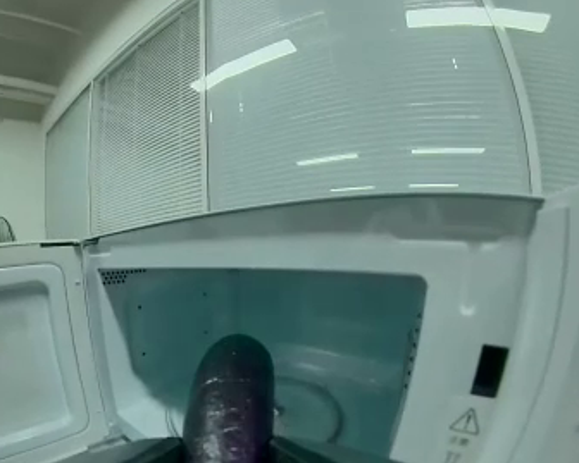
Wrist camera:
Q1. quick q: pixel column 92, row 246 farther from cam than pixel column 9, row 160? (Y/N)
A1. N.

Q2. Compute the depth of pixel column 105, row 240 in camera coordinates. Roughly is fine. Don't use digits.
A2. Twenty-one centimetres.

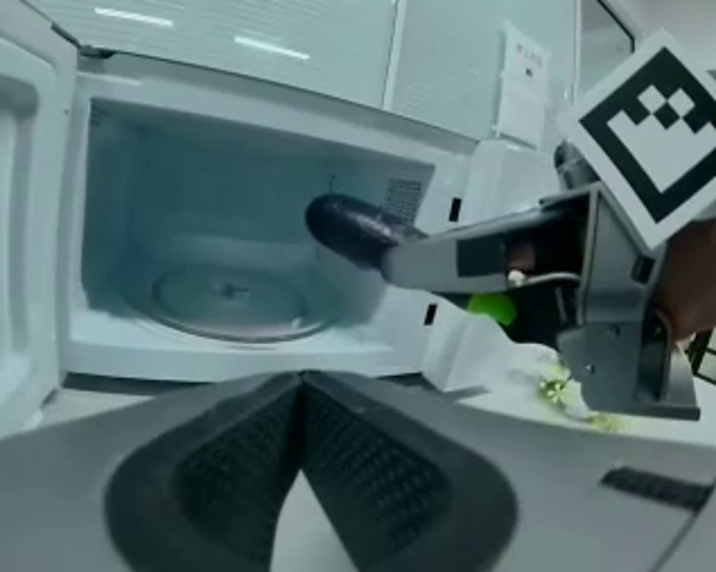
Q3. quick q: pixel column 281, row 408 farther from cam than pixel column 19, row 247? (Y/N)
A3. N.

Q4. Compute the depth of pixel column 226, row 215 in camera coordinates. Roughly is fine. Don't use digits.
A4. Forty-eight centimetres.

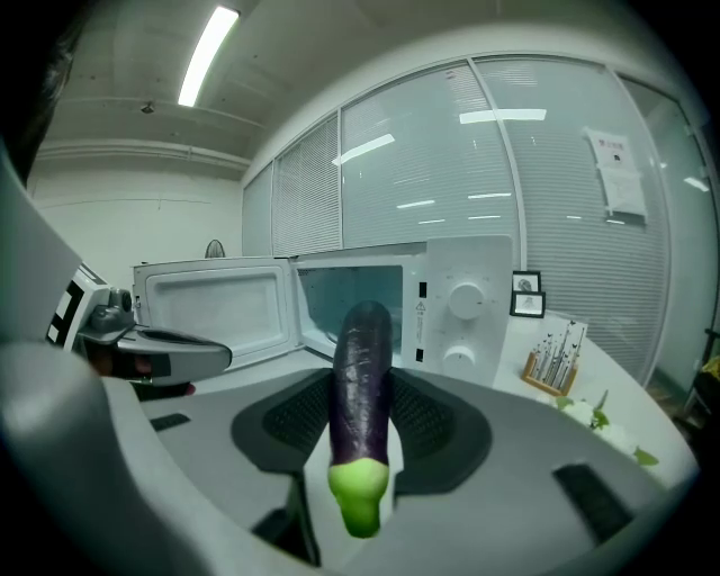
Q5. quick q: pixel column 304, row 340 farther from cam than the dark purple eggplant at column 362, row 372? (Y/N)
A5. Y.

Q6. Compute the depth of pixel column 497, row 313 in camera coordinates. Roughly is fine. Don't use digits.
A6. Fifteen centimetres.

